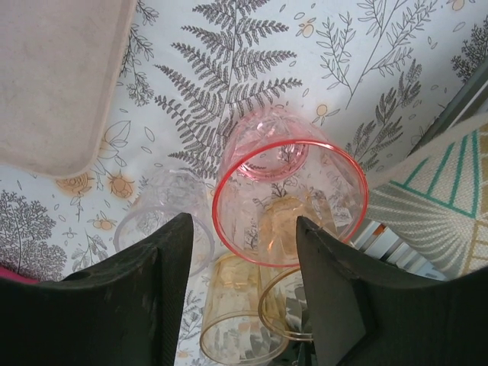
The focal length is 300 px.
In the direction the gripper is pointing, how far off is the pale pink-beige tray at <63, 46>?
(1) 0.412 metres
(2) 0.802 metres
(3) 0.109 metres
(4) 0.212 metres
3
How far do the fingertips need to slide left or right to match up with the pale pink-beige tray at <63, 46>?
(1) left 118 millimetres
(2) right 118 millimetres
1
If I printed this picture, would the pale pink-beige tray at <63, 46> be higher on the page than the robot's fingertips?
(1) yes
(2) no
1
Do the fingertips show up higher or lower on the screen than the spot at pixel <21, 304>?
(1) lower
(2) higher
2
